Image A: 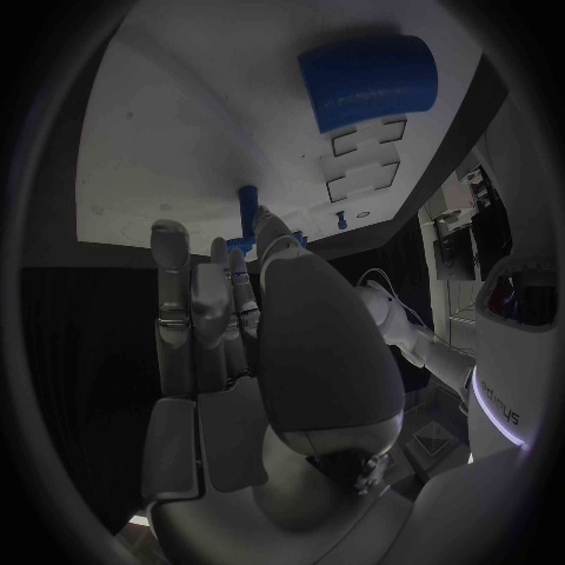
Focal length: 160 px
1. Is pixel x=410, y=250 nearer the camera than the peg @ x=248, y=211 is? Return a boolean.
False
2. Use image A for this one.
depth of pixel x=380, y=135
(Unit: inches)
3.1 inches
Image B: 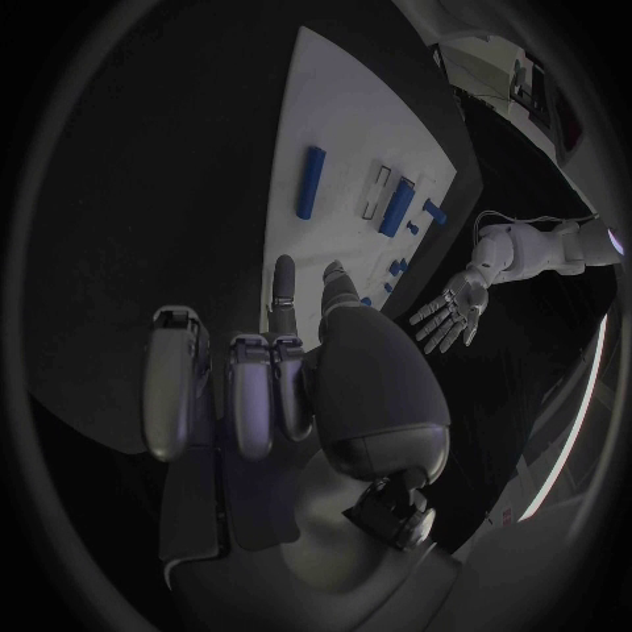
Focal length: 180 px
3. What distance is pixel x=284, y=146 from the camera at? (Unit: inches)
4.3 inches
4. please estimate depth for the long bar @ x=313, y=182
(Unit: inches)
5.0 inches
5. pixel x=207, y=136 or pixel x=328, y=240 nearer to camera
Pixel x=207, y=136
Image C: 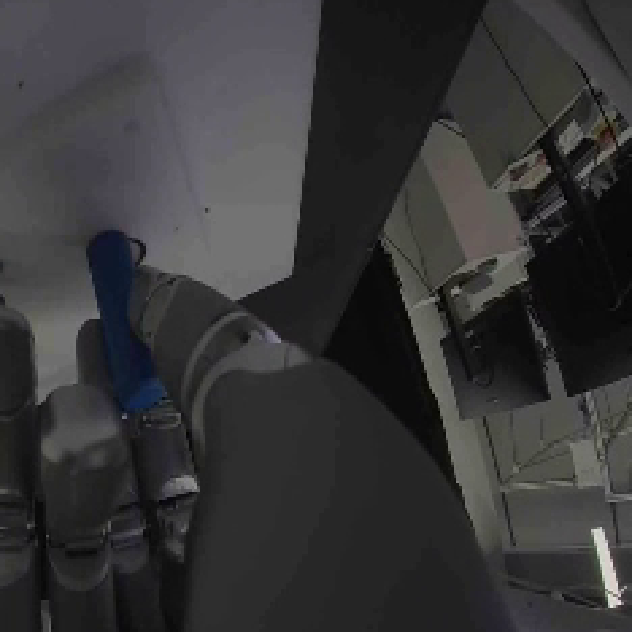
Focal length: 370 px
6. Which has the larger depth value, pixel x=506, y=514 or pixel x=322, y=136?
Pixel x=506, y=514
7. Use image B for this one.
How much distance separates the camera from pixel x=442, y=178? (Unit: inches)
9.6 inches
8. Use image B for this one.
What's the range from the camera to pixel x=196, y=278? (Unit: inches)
5.4 inches
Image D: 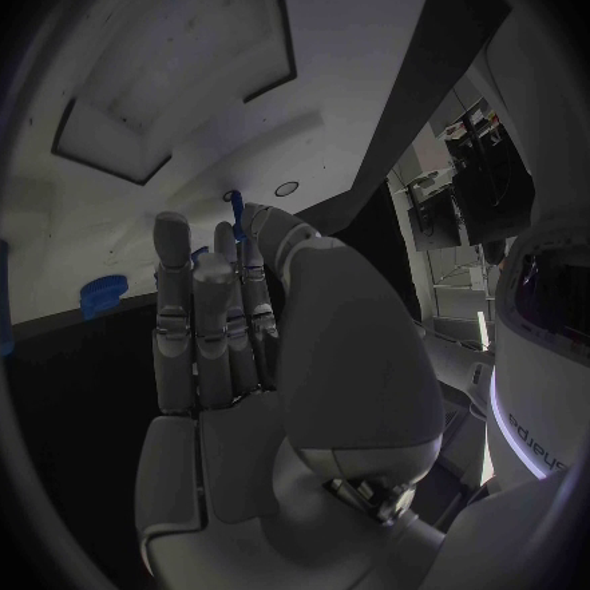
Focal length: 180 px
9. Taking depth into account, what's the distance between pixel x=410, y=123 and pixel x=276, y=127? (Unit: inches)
5.0 inches
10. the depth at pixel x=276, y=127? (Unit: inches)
3.2 inches
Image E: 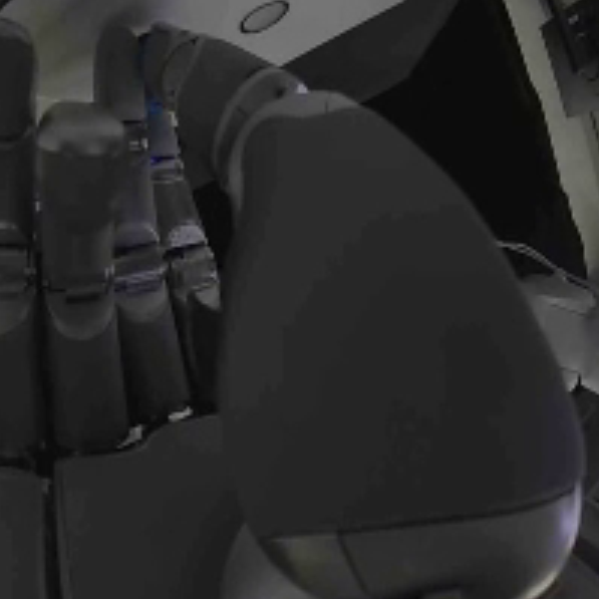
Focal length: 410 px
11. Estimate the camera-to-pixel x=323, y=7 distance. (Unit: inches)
6.5 inches
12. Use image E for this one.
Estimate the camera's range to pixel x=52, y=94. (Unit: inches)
4.7 inches
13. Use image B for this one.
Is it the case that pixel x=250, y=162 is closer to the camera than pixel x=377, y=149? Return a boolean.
True
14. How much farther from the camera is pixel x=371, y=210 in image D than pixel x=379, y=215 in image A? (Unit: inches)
39.7 inches
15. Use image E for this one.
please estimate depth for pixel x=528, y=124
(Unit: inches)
45.5 inches
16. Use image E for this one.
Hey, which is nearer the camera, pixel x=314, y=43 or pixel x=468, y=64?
Pixel x=314, y=43
